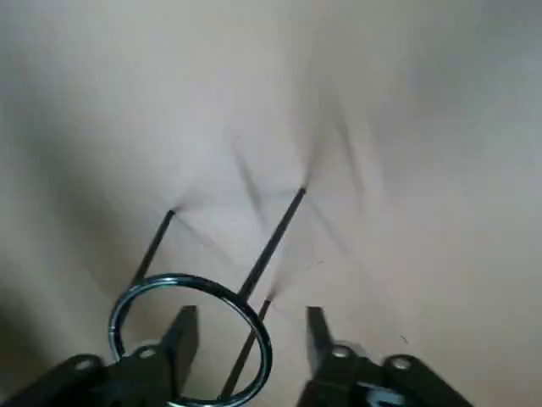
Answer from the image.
[request] how far is it the surface at (146, 125) to the surface at (219, 259)
[A] 241 millimetres [B] 123 millimetres
[reply] B
[request] The surface at (219, 259): less than 400 millimetres from camera?
[A] Yes [B] No
[reply] A
[request] Which one is more in the foreground, the surface at (112, 342) or the surface at (47, 163)?
[A] the surface at (112, 342) [B] the surface at (47, 163)
[reply] A
[request] Less than 150 millimetres between the lens and the surface at (146, 125)?
[A] No [B] Yes
[reply] A
[request] What is the depth value of the surface at (141, 165)?
[A] 405 millimetres [B] 168 millimetres [C] 261 millimetres
[reply] C
[request] camera to the surface at (49, 383) distance pls
[A] 43 millimetres [B] 91 millimetres
[reply] B
[request] How long would a straight line from the surface at (47, 163) to the surface at (49, 383) be?
[A] 472 millimetres [B] 116 millimetres [C] 234 millimetres [D] 58 millimetres
[reply] C
[request] What depth does the camera see the surface at (381, 99) at?
[A] 222 millimetres [B] 125 millimetres [C] 397 millimetres
[reply] A
